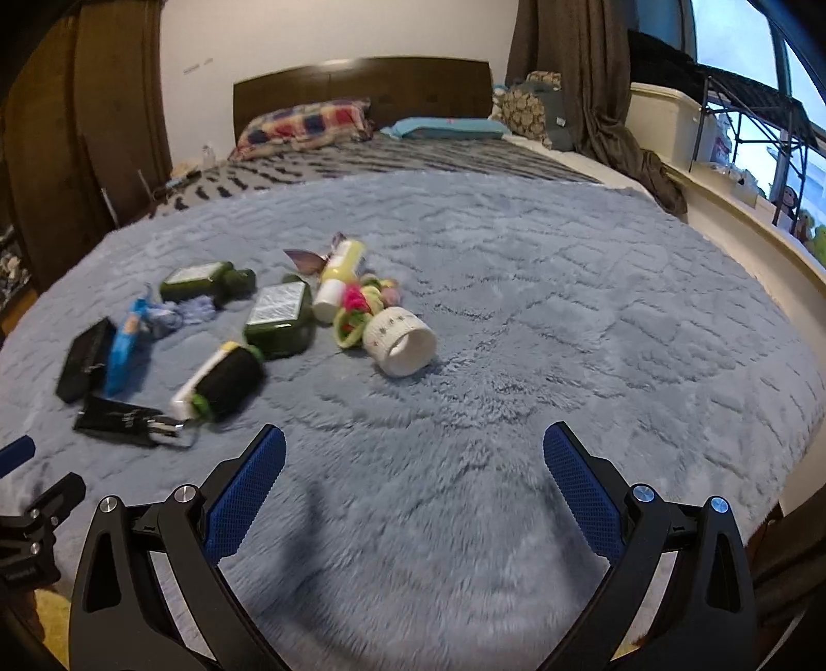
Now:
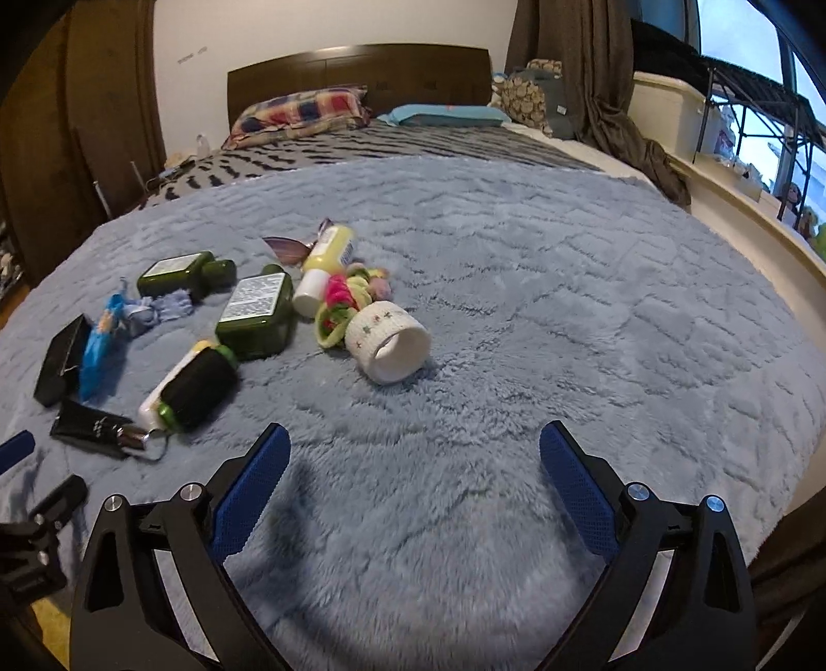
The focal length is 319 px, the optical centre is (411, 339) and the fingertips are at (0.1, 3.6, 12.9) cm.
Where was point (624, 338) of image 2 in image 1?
[609, 339]
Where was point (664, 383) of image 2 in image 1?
[645, 378]
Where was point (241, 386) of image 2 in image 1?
[267, 381]
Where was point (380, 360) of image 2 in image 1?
[393, 357]
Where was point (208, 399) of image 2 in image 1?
[239, 392]
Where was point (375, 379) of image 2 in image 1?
[389, 373]
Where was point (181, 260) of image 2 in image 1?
[203, 269]
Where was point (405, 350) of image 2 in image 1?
[415, 349]
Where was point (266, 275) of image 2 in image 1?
[287, 284]
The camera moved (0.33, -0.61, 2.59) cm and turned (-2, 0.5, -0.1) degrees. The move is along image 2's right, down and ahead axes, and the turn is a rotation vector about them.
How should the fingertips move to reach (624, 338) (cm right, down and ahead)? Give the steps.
In image 1: (609, 339)
Lens distortion: too large to triangulate
Estimated depth ~ 17.3 cm
Right of the camera ~ 13.8 cm
Down from the camera ~ -0.1 cm
From the fingertips = (right, down, depth) - fingertips = (13.8, -0.1, 17.3) - (0.1, 3.6, 12.9) = (13.7, -3.7, 4.4) cm
Between the fingers? no
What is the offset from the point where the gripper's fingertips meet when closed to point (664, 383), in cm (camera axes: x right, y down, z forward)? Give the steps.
In image 1: (645, 378)
Lens distortion: too large to triangulate
Estimated depth ~ 14.4 cm
Right of the camera ~ 15.0 cm
Down from the camera ~ 2.6 cm
From the fingertips = (right, down, depth) - fingertips = (15.0, 2.6, 14.4) - (0.1, 3.6, 12.9) = (14.9, -1.0, 1.5) cm
Between the fingers? no
